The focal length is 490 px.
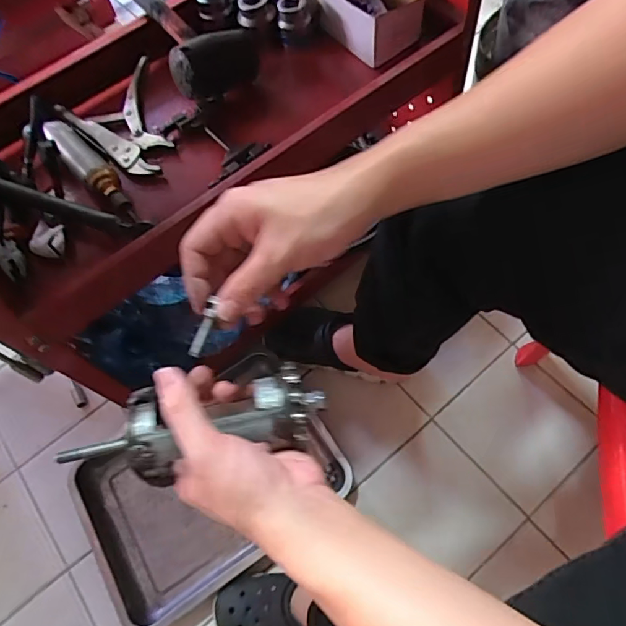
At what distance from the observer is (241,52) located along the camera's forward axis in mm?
632

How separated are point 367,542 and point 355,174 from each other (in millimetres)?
205

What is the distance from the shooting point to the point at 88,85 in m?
0.802

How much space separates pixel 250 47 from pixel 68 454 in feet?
1.822

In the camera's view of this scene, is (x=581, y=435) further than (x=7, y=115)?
Yes

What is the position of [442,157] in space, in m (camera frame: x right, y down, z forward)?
(0.077, -0.092, 0.288)

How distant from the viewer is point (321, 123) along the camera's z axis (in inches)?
22.01

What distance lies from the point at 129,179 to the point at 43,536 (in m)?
0.570

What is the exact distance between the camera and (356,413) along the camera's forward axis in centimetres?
79.5

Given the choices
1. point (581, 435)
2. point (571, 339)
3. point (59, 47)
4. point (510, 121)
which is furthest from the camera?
point (59, 47)

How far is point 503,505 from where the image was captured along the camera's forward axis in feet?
2.420

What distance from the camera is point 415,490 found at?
756 mm

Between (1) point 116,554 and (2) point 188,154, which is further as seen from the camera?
(1) point 116,554

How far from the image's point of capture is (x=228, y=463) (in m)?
0.266

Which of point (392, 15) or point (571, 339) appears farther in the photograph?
point (392, 15)

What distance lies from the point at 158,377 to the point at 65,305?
0.851ft

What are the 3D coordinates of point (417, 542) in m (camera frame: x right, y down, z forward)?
(0.154, 0.338, 0.716)

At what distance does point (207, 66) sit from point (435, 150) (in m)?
0.443

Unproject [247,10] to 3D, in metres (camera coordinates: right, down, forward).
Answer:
(-0.086, -0.399, 0.642)

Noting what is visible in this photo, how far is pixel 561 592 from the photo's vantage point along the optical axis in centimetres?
30.2

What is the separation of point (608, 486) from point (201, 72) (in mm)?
637

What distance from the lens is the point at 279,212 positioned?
0.280 meters

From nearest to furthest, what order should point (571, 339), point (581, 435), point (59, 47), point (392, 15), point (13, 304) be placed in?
point (571, 339), point (13, 304), point (392, 15), point (581, 435), point (59, 47)
